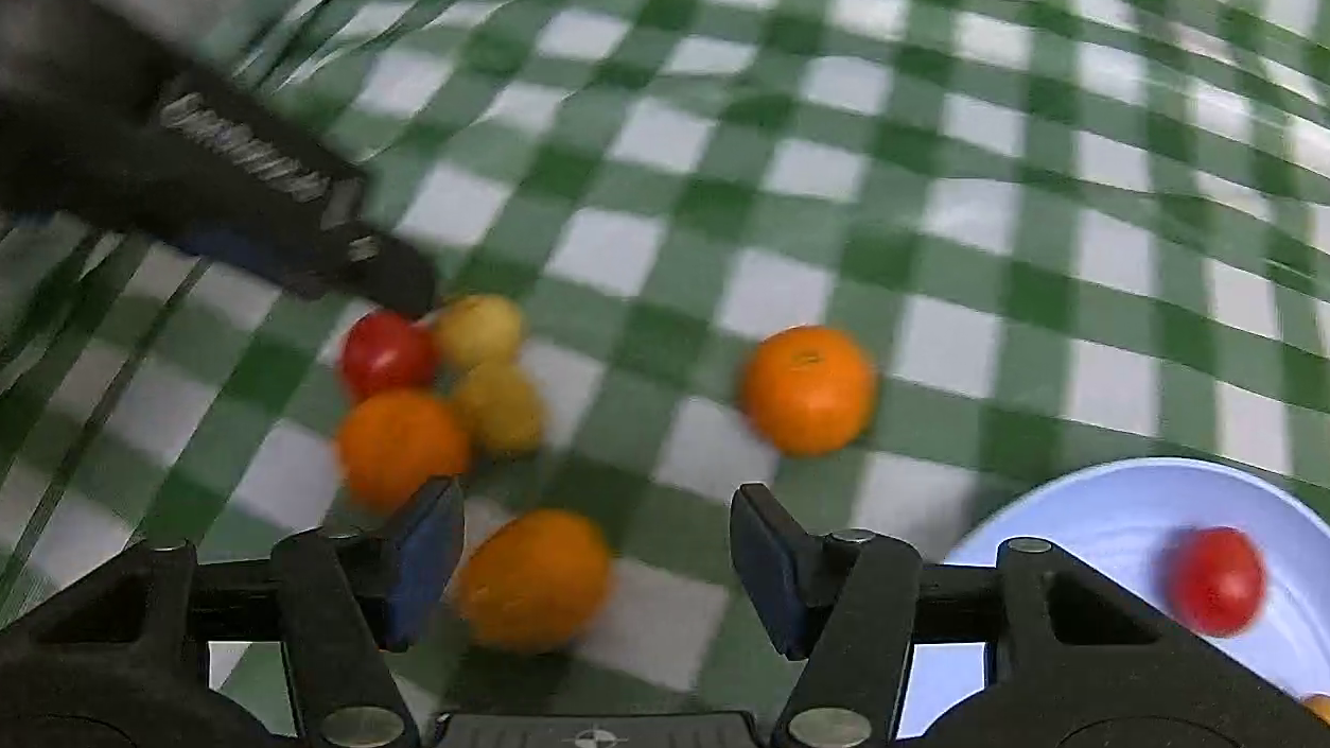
### To end up at the small orange fruit at pixel (807, 393), should the red cherry tomato at pixel (389, 353) be nudged left or right?
Right

### Looking at this image, is the yellow fruit at pixel (495, 402) placed to the right or the left of the small orange fruit at pixel (807, 393)?
Left

### Does the small orange fruit at pixel (807, 393) measure more than 2 centimeters in width?
Yes

### Fingers open to 4 centimeters. Is the yellow fruit at pixel (495, 402) too wide for them?
No

